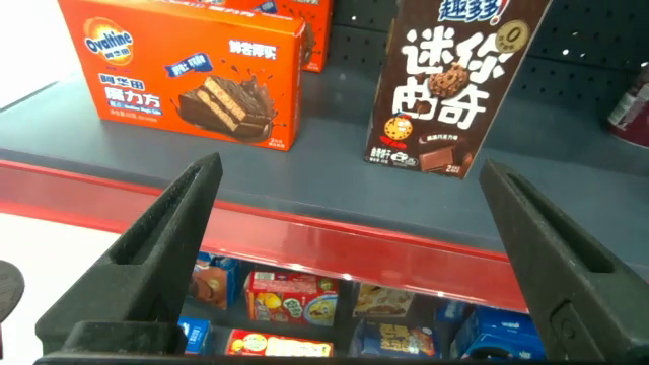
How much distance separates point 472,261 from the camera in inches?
8.99

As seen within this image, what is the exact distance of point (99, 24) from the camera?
0.240 metres

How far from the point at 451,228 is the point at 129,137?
10.61 inches

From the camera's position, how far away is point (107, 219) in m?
0.244

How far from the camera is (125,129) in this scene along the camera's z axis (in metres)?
0.289

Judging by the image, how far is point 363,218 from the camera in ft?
0.782

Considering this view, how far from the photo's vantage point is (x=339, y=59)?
45.7 centimetres

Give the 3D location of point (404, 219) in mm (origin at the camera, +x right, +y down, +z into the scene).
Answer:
(57, 23, 239)

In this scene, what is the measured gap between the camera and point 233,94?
257 millimetres

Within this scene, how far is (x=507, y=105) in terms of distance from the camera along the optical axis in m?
0.432

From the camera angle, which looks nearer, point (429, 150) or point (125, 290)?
point (125, 290)

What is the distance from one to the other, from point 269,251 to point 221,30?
157 mm

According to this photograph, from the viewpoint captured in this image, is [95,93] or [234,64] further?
[95,93]

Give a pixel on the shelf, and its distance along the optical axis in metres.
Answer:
(303,228), 0.231 metres

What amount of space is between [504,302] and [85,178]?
1.020 ft

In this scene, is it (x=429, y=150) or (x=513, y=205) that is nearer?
(x=513, y=205)

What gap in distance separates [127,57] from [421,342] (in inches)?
17.89

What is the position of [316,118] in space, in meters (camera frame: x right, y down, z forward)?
(-0.008, -0.070, 0.341)

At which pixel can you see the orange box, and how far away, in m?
(198, 70), 0.249 m
